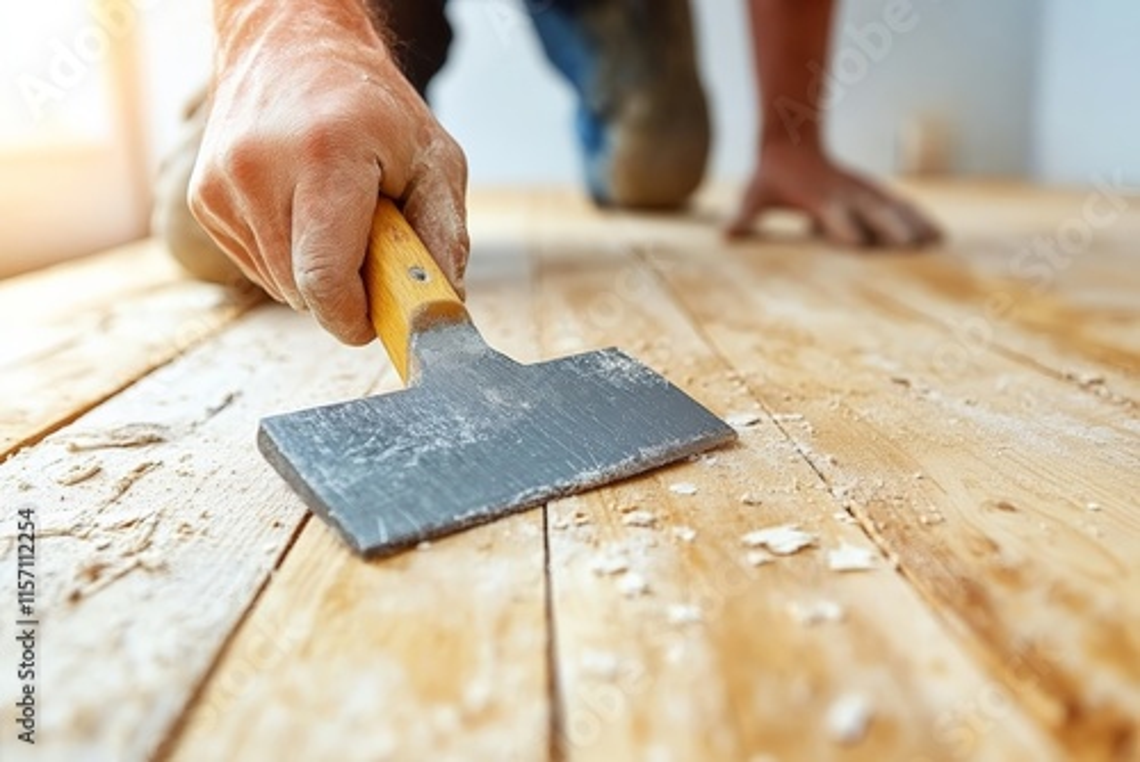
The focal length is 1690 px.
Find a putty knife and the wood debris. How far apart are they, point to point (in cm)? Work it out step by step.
Putty knife: at (468, 418), depth ≈ 51.2 cm
Wood debris: at (117, 436), depth ≈ 57.8 cm
Gap across the image ≈ 12.4 cm
Depth gap = 57.8 - 51.2 = 6.6 cm
Distance = √(gap across the image² + depth gap²) = √(12.4² + 6.6²) = 14.0 cm
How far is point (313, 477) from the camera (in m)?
0.483
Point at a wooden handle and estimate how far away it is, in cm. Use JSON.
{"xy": [404, 286], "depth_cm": 53.5}
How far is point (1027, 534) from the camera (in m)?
0.472
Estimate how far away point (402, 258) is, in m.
0.540
